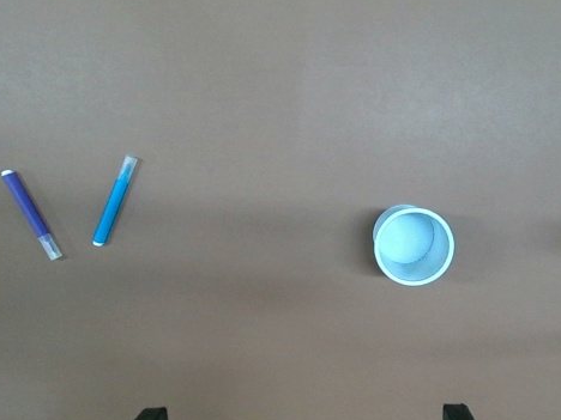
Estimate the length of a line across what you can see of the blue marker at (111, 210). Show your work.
Physical size ~ 13.1 cm
Edge pixels: (97, 246), (132, 157)
Size in the image = sqrt((132 - 97)**2 + (246 - 157)**2) = 96 px
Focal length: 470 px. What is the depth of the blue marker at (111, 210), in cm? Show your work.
Distance = focal length * physical size / size in the image = 470 * 13.1 / 96 = 64.1 cm
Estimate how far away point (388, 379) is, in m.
0.661
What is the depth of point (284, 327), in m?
0.651
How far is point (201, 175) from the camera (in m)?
0.612
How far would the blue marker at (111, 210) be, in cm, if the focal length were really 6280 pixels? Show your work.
Distance = focal length * physical size / size in the image = 6280 * 13.1 / 96 = 857.0 cm
